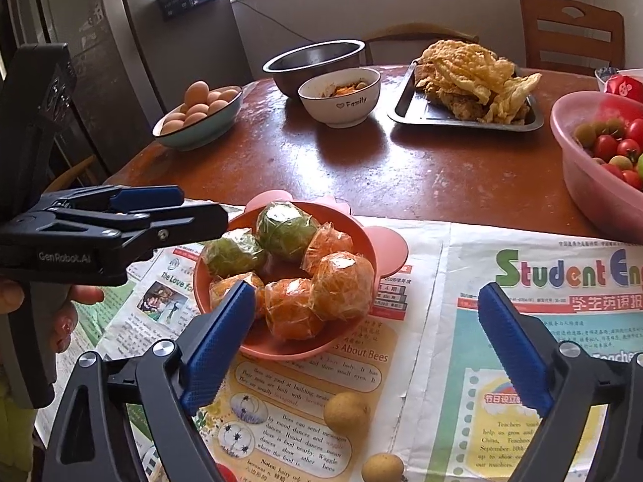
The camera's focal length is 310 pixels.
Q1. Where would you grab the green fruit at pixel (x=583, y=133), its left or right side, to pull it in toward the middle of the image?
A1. Left.

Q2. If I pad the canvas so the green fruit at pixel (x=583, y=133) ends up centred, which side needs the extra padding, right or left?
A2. Right.

